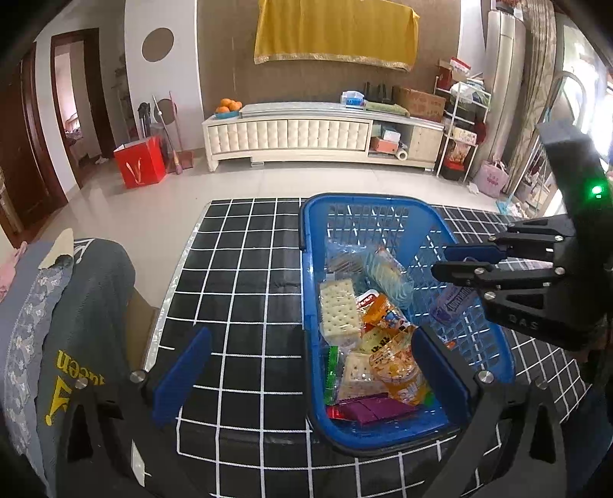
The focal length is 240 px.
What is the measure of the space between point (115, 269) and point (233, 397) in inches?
18.11

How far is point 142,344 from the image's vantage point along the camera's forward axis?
521 millimetres

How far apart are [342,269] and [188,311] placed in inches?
8.98

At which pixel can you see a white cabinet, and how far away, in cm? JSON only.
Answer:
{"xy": [291, 136], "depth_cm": 141.5}

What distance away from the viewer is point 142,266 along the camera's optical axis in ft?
3.052

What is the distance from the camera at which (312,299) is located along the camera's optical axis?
179mm

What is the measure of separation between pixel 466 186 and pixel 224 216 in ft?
6.246

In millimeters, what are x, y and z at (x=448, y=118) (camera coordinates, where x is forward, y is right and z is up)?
(1298, 1029, 1023)

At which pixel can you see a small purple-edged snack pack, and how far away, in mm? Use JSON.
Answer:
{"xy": [452, 305], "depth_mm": 176}

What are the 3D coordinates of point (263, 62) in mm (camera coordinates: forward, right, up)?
(1200, -319, 1349)

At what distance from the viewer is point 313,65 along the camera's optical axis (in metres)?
1.298

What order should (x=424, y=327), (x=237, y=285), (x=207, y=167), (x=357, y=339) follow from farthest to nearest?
(x=207, y=167) → (x=237, y=285) → (x=357, y=339) → (x=424, y=327)

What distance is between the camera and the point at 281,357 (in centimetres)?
26.7

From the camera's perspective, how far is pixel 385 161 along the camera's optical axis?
5.177ft

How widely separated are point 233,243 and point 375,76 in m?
1.757

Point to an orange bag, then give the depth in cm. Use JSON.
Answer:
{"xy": [402, 368], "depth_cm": 21.4}

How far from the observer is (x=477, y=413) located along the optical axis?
0.149ft

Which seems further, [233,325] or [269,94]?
[269,94]

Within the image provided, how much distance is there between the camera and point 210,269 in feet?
1.180

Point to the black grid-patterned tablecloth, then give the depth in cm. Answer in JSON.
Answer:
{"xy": [245, 276], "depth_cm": 35.3}

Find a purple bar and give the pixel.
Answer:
[372, 410]

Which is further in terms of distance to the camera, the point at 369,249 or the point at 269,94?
the point at 269,94

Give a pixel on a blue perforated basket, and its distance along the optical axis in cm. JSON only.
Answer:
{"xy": [383, 207], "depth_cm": 28.7}
